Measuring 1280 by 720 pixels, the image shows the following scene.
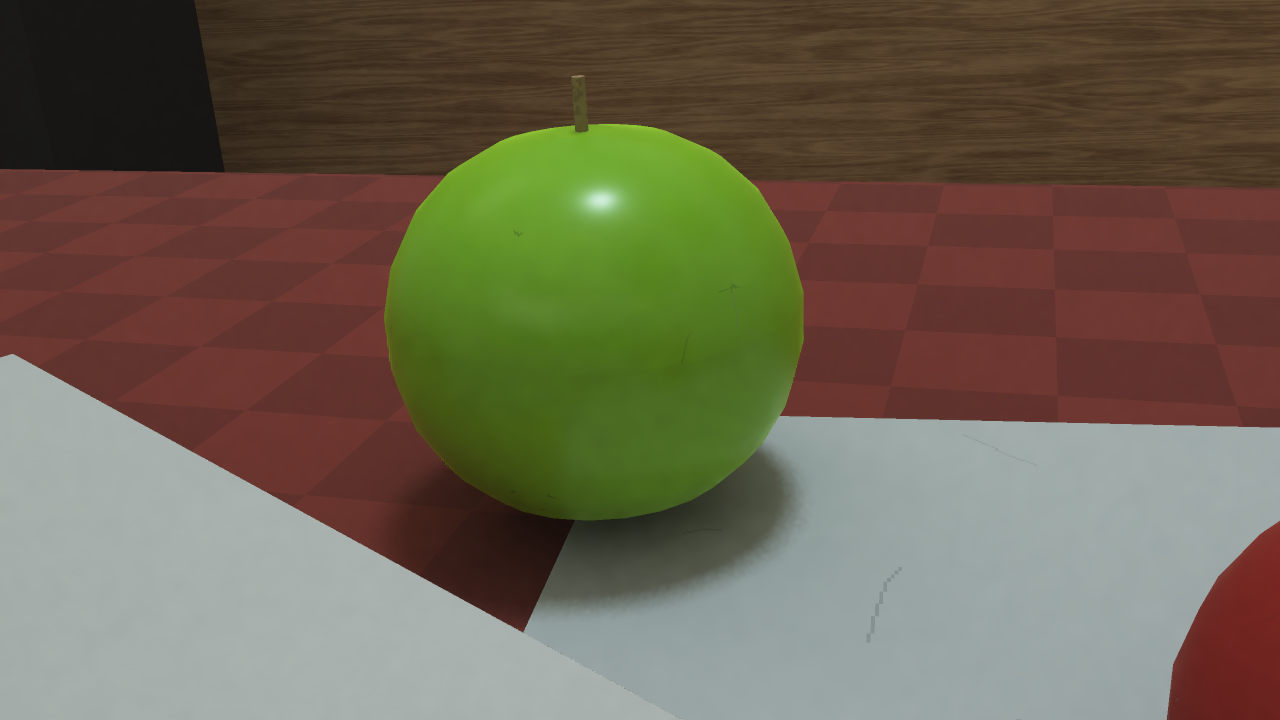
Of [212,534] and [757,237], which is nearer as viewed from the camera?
[212,534]

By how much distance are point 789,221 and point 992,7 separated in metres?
2.405

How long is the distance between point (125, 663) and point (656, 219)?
122mm

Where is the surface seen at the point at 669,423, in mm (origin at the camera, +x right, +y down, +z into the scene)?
(5, 11, 225)

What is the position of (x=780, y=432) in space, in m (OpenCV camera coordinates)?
(0.032, 0.016, 0.294)

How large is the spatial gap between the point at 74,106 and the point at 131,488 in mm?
2231

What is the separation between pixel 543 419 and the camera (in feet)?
0.732

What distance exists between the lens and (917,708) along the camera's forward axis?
200mm

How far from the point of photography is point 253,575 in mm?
144

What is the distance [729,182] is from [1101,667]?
0.105 m

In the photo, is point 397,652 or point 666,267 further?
point 666,267

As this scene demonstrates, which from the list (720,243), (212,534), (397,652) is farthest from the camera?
(720,243)

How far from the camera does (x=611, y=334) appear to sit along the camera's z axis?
0.716 ft

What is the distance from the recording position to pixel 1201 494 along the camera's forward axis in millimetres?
257

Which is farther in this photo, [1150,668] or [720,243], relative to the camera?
[720,243]

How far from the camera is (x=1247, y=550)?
0.146 metres

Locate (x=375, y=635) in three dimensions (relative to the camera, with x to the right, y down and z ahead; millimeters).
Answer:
(-27, 28, 131)

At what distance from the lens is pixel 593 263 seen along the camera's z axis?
0.219 m

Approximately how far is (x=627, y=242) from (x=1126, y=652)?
10.6 centimetres

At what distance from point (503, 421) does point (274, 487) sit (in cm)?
8.7

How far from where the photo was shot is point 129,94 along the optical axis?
2300 mm

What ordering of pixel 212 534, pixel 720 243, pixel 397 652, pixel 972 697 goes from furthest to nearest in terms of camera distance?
1. pixel 720 243
2. pixel 972 697
3. pixel 212 534
4. pixel 397 652

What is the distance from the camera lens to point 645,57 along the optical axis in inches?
110.46
